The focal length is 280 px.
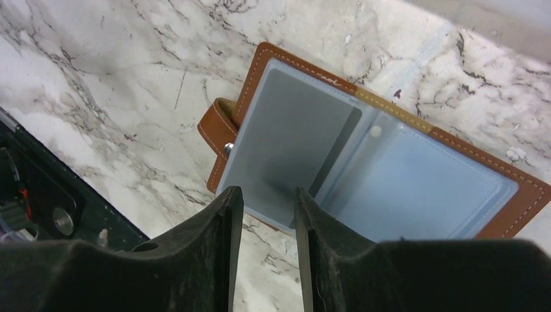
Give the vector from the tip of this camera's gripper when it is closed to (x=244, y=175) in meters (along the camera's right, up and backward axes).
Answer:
(-0.015, 0.008, -0.025)

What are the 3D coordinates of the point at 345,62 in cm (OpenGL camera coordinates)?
(3.7, 5.1, -15.2)

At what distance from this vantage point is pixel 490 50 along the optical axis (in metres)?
0.13

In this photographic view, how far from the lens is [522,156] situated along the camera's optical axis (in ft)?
0.43

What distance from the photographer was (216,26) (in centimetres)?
17.5

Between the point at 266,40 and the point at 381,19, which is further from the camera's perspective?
the point at 266,40

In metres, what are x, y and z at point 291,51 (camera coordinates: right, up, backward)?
(0.008, 0.061, -0.161)

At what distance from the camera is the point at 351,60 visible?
0.15 meters

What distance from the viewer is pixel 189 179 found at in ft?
0.70

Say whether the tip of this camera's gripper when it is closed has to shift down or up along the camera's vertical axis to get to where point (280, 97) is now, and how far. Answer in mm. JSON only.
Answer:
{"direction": "up", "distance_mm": 51}

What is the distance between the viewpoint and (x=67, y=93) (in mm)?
243

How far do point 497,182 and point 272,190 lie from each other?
0.372ft

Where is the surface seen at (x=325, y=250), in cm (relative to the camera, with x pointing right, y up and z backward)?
(1.2, -2.2, -6.8)

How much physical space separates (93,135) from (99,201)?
6.6 centimetres

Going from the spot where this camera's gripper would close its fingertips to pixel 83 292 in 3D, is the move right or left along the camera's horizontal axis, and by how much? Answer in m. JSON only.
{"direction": "left", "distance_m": 0.020}

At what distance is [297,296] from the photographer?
20.5 centimetres

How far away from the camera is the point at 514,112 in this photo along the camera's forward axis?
0.424ft

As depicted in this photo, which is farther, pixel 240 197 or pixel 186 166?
pixel 186 166

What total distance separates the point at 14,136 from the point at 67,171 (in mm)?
75

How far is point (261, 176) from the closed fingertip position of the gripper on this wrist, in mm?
24

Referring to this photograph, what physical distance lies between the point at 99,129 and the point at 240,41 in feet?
0.51

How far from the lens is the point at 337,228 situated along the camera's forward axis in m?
0.09

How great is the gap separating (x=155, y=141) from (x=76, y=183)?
122mm

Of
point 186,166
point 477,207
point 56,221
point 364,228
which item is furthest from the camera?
point 56,221

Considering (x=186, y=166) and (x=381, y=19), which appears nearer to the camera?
(x=381, y=19)

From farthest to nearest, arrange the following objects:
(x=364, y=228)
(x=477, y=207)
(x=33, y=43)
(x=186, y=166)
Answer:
(x=33, y=43) → (x=186, y=166) → (x=364, y=228) → (x=477, y=207)

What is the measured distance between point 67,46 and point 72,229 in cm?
17.6
